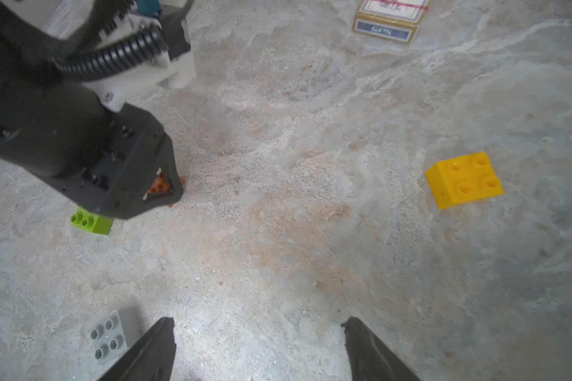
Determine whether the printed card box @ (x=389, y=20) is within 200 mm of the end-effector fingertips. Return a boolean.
False
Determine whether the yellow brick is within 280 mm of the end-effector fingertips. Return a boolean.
True
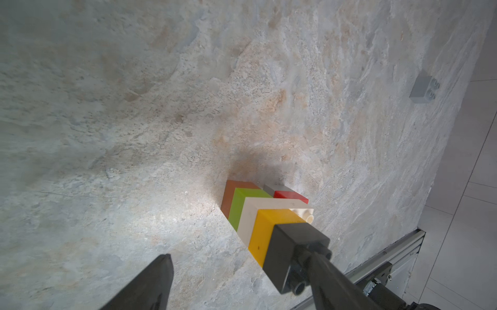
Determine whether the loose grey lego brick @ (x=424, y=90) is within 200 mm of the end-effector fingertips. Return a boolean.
False
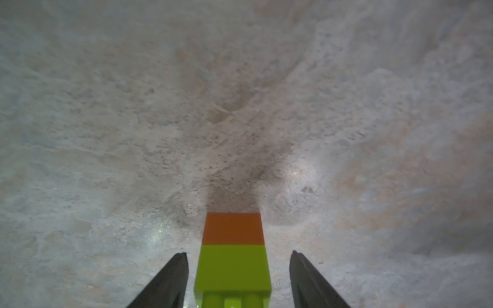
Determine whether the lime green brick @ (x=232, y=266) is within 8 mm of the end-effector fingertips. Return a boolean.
False
